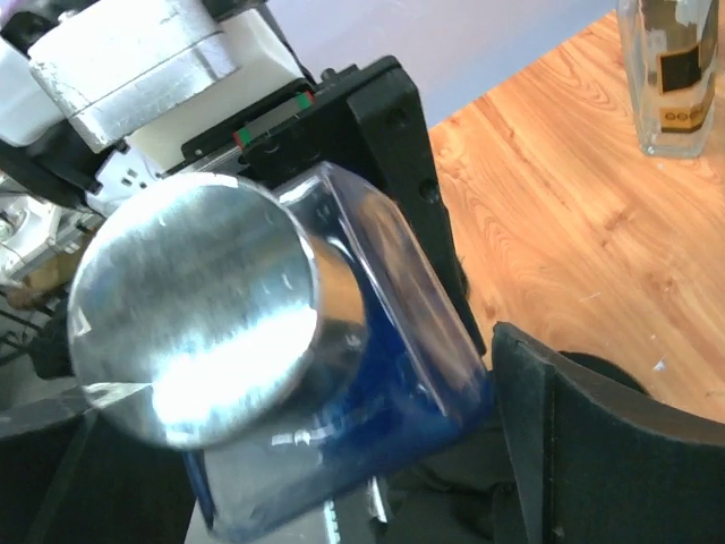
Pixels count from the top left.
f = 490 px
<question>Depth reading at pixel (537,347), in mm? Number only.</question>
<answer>117</answer>
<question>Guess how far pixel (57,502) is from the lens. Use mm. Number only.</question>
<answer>71</answer>
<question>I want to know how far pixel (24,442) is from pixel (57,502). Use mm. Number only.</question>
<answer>13</answer>
